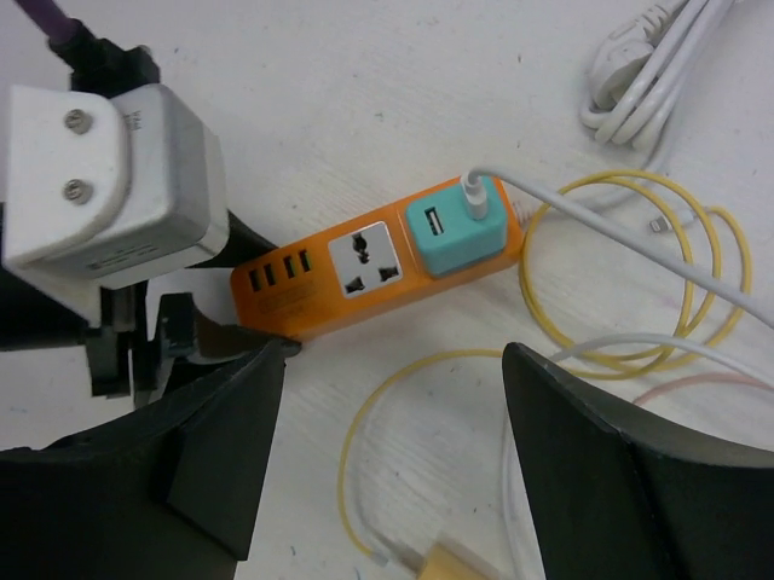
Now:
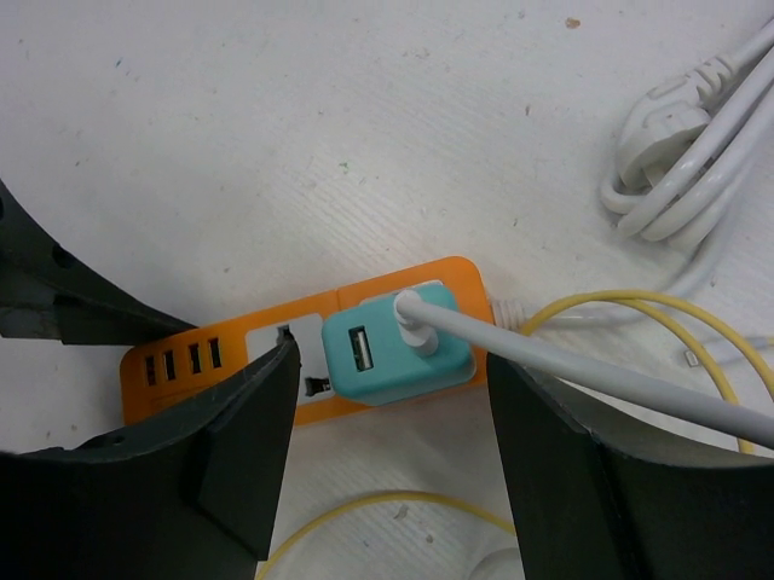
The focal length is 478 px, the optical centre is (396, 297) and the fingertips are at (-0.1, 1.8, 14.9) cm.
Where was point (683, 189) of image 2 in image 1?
[638, 101]
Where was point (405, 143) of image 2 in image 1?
[427, 93]
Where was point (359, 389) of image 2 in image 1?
[437, 248]
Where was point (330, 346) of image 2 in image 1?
[412, 224]
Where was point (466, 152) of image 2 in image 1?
[475, 96]
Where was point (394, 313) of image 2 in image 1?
[462, 182]
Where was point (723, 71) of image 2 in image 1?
[662, 15]
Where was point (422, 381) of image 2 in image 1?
[479, 240]
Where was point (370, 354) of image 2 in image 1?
[440, 225]
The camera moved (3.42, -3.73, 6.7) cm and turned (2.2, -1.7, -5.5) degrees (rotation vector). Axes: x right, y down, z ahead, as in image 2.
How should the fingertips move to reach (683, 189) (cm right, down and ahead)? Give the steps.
In image 1: (638, 101)
Lens distortion: small
Without the rotation = (638, 101) rotated by (-2.2, 1.7, 5.5) degrees = (669, 144)
Parallax in y = 144 - 189 = -45 px
Pixels from centre = 144 - 297 = -153 px
Depth = (focal length * move down - pixels from centre * move ahead) / parallax = (478 * (-3.73) - (-153) * 6.7) / (-45) = (-1782.94 - (-1025.1)) / (-45) = -757.84 / (-45) = 16.8 cm
Right of the camera ~ 10.3 cm
Down from the camera ~ -3.9 cm
From the fingertips = (right, down, depth) - fingertips = (10.3, -3.9, 16.8) - (-0.1, 1.8, 14.9) = (10.4, -5.7, 1.9) cm
Would closing now pinch that exact spot? no
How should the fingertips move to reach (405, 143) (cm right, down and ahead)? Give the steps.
In image 1: (427, 93)
Lens distortion: small
Without the rotation = (427, 93) rotated by (-2.2, 1.7, 5.5) degrees = (459, 118)
Parallax in x = 459 - 405 = 54 px
Pixels from centre = 459 - 396 = 63 px
Depth = (focal length * move right - pixels from centre * move ahead) / parallax = (478 * 3.42 - 63 * 6.7) / 54 = (1634.76 - 422.1) / 54 = 1212.66 / 54 = 22.5 cm
Right of the camera = (x - centre x) * depth / focal length = (405 - 396) * 22.5 / 478 = 0.4 cm
Down from the camera = (y - centre y) * depth / focal length = (143 - 297) * 22.5 / 478 = -7.2 cm
From the fingertips = (right, down, depth) - fingertips = (0.4, -7.2, 22.5) - (-0.1, 1.8, 14.9) = (0.5, -9.0, 7.6) cm
Would closing now pinch that exact spot? no
